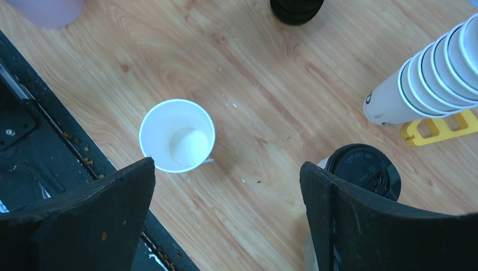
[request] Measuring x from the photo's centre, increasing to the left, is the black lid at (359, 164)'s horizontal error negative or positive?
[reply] Negative.
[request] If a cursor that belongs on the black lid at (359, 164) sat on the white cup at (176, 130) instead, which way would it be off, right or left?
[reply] Left.
